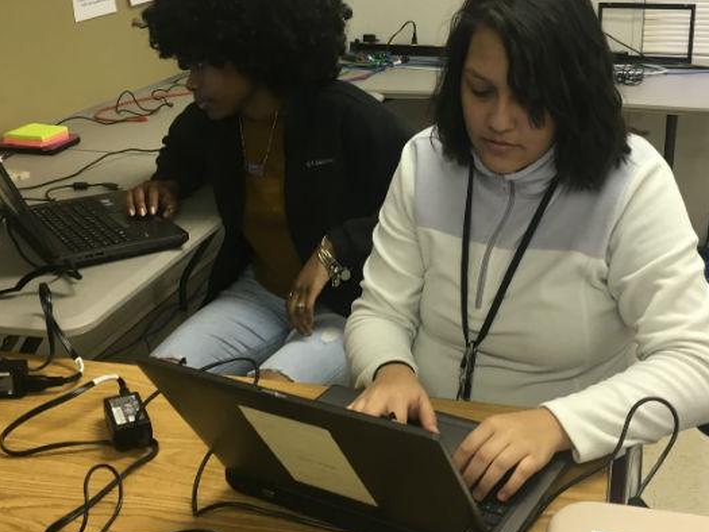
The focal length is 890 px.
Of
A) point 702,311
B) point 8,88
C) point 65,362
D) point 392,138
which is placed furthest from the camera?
point 8,88

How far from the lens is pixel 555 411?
3.46 ft

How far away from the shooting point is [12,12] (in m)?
2.39

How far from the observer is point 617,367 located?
52.8 inches

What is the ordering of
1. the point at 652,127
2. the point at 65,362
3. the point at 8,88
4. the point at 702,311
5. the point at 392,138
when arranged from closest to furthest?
the point at 702,311, the point at 65,362, the point at 392,138, the point at 8,88, the point at 652,127

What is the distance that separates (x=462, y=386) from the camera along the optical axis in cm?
136

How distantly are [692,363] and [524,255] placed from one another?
291 mm

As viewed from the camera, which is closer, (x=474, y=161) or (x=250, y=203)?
(x=474, y=161)

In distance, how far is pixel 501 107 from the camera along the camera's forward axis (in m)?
1.22

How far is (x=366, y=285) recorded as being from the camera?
1416 millimetres

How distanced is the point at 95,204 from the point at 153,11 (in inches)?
17.0

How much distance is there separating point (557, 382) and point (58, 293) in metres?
0.83

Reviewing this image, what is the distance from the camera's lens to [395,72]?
11.0ft

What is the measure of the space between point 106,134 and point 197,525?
5.50ft

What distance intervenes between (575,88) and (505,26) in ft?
0.44

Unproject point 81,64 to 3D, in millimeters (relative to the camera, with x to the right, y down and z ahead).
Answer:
(-806, -598, 2668)

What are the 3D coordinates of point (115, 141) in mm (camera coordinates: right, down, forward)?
(-640, -336, 2416)

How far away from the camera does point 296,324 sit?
179cm

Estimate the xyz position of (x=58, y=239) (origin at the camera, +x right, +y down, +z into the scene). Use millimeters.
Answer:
(-549, -49, 1680)

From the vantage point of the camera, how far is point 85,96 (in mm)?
2711

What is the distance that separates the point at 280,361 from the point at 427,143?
541mm

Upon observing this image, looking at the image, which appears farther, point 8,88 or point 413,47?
point 413,47
